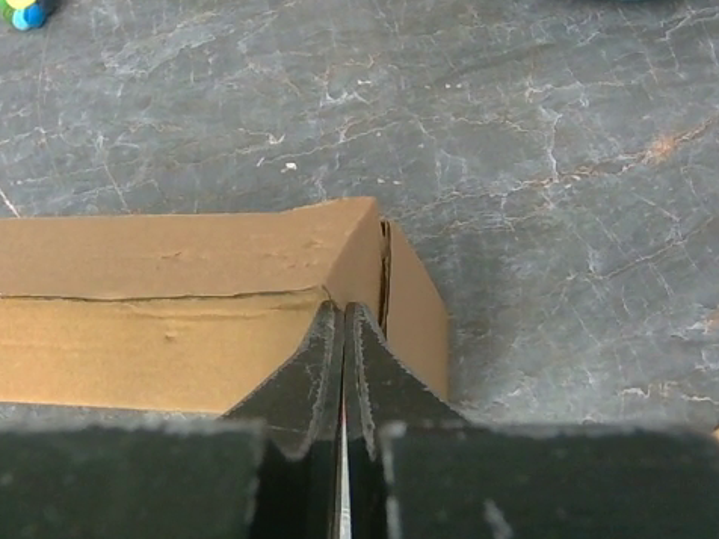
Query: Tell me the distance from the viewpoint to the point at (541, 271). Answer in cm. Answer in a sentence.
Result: The camera is separated from the point at (541, 271) by 34 centimetres.
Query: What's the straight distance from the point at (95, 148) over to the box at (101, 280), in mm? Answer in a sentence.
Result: The distance separating the point at (95, 148) and the box at (101, 280) is roughly 299 millimetres.
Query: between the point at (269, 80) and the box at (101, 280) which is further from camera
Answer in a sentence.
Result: From the camera's viewpoint, the farther of the point at (269, 80) and the box at (101, 280) is the point at (269, 80).
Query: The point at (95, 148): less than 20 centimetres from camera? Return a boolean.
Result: False
